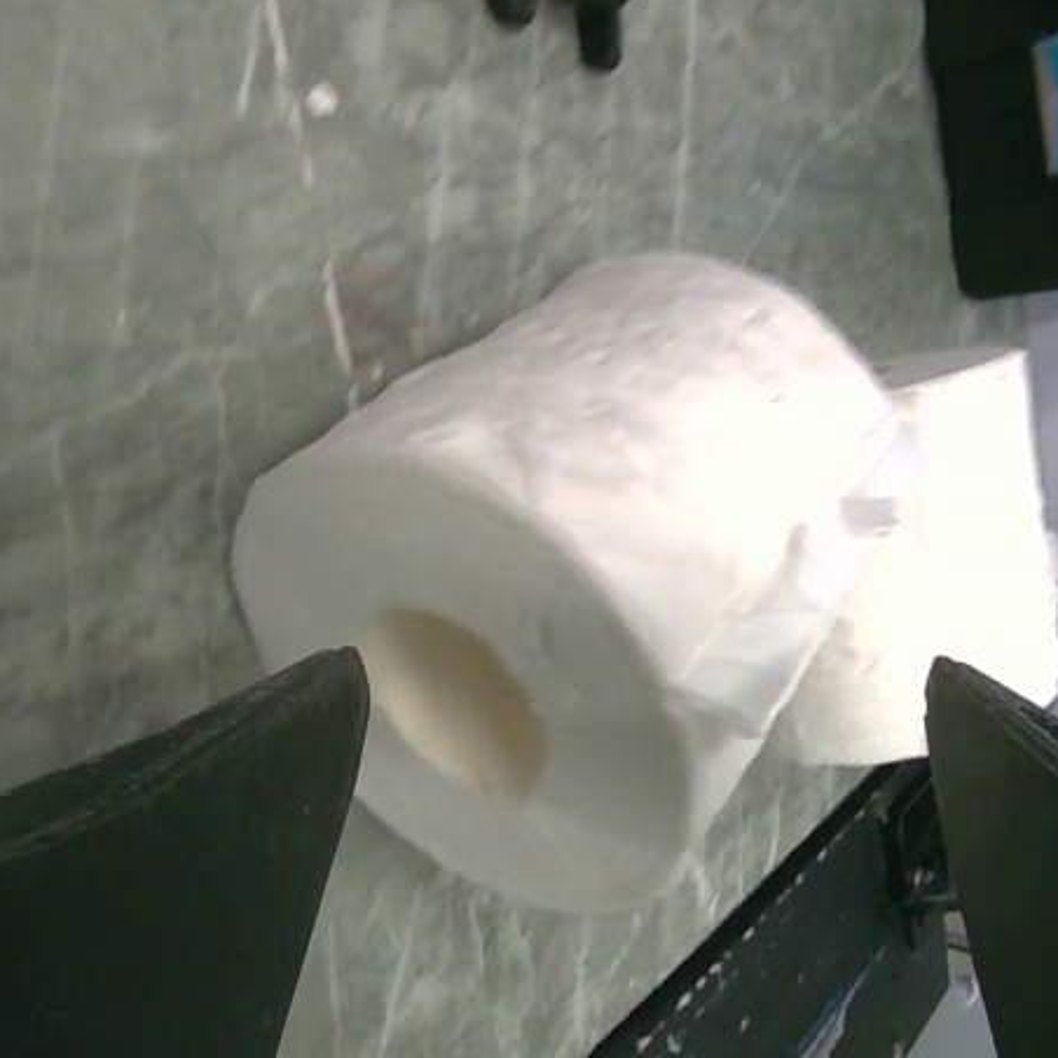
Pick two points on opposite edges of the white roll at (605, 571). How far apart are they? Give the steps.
Actual size ~ 8.9 cm
Edge pixels: (454, 355), (743, 767)
Apparent size = sqrt((743 - 454)**2 + (767 - 355)**2) = 503 px
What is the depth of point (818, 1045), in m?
0.39
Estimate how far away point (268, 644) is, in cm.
20.2
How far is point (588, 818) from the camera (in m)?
0.18
